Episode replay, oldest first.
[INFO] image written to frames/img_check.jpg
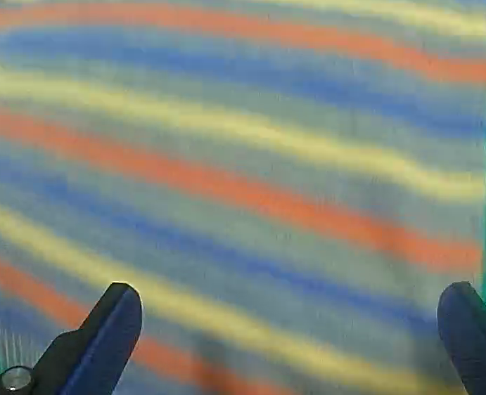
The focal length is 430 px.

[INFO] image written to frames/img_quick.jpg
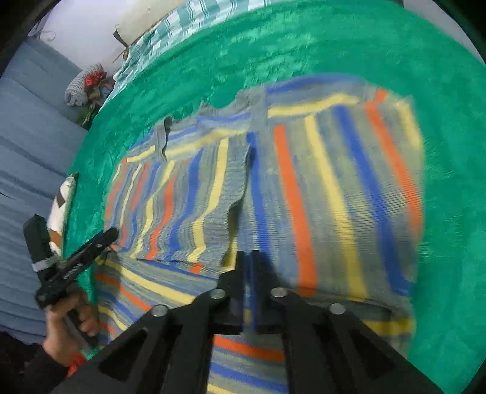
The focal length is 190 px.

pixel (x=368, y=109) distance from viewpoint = 9.3 centimeters.
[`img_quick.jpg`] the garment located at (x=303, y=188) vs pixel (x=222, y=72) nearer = The garment located at (x=303, y=188).
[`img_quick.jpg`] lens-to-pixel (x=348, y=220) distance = 8.6 centimeters.
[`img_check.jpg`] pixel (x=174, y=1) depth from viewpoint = 19.6 centimeters.
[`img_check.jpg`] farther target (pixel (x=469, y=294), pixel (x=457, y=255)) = Pixel (x=457, y=255).
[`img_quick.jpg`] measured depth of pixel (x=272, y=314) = 6.9 centimeters.
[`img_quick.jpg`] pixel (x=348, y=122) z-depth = 9.9 centimeters.
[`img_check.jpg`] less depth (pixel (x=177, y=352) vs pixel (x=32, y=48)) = Pixel (x=177, y=352).
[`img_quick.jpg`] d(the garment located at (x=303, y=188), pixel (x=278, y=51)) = 19.7 centimeters.
